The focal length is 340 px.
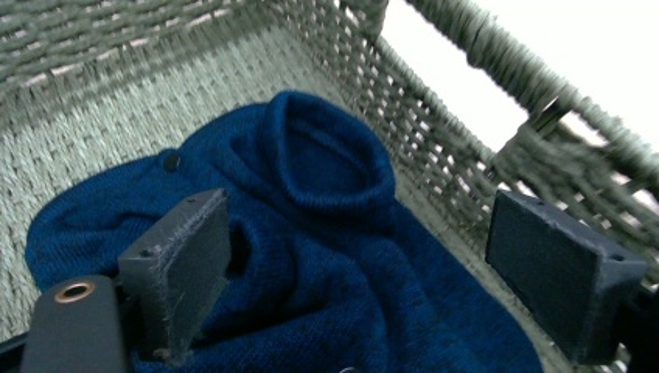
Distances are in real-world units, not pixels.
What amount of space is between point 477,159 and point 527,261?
9.0 cm

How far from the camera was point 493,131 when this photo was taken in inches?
9.26

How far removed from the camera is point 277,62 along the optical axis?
24.7cm

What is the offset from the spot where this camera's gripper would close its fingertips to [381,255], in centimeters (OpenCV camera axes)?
(1.6, 2.7, 5.4)

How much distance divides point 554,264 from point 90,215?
208 mm

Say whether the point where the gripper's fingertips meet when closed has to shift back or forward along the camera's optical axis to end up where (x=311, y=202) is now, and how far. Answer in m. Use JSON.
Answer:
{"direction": "forward", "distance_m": 0.057}

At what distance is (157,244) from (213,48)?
0.739 ft

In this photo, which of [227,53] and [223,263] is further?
[227,53]

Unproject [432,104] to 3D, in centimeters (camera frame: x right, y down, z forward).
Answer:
(5.2, -4.1, 16.9)

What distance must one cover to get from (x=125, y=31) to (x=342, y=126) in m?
0.176

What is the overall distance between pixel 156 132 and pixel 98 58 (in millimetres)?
81

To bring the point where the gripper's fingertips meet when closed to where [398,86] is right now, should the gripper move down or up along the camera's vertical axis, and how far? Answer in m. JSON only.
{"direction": "up", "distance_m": 0.062}

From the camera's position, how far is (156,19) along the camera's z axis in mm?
243

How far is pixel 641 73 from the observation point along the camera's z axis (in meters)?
0.260

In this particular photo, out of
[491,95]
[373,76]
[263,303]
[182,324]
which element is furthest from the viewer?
[491,95]

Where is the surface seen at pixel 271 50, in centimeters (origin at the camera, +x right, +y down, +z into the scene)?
(-4.4, -10.2, 25.2)

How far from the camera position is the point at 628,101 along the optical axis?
0.247 metres

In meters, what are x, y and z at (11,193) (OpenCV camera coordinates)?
(-0.191, 0.004, 0.201)

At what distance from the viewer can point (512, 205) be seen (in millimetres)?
85

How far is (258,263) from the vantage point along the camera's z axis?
0.150 metres

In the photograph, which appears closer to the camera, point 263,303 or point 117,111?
point 263,303

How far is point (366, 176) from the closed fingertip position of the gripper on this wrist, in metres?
0.079

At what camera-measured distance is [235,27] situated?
261 millimetres

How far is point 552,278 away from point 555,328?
1.1cm

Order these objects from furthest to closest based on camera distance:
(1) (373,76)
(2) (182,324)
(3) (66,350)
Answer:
(1) (373,76)
(2) (182,324)
(3) (66,350)

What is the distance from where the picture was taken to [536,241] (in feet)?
0.254

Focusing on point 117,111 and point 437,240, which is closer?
point 437,240
